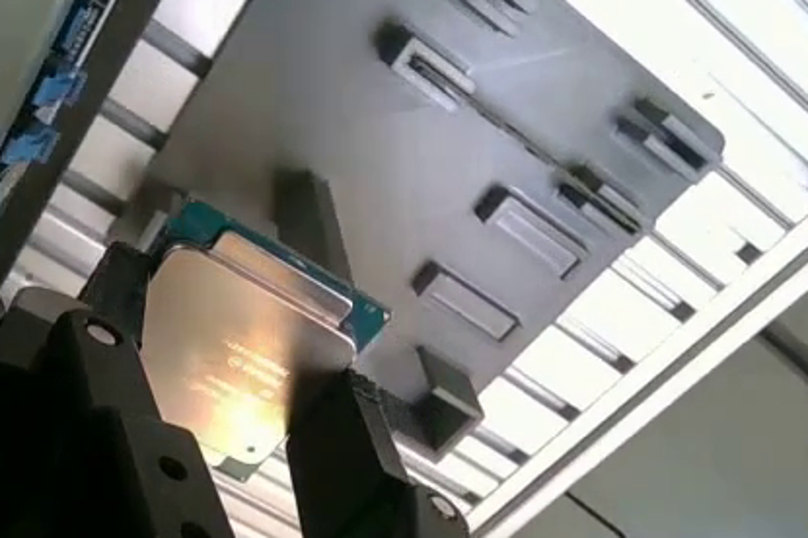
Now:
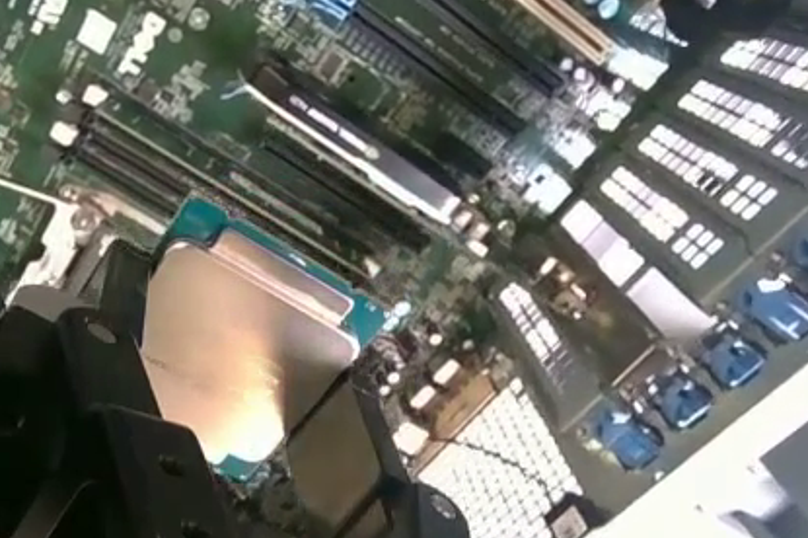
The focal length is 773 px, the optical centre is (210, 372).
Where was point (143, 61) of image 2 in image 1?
out of view
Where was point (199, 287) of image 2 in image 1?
moved
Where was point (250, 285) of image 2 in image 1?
moved
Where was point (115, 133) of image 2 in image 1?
out of view
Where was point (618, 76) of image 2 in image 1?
out of view
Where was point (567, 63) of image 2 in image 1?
out of view
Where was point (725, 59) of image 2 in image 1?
out of view
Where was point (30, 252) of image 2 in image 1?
out of view
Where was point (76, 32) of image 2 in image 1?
out of view
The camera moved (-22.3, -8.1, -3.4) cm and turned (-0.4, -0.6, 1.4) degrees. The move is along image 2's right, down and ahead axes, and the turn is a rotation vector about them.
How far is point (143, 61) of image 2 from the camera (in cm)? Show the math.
Same point in image 1: out of view, so can't triangulate
Depth ≈ 31.8 cm
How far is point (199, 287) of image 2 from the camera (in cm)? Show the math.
Same point in image 1: it moved, so can't triangulate
Depth ≈ 13.7 cm
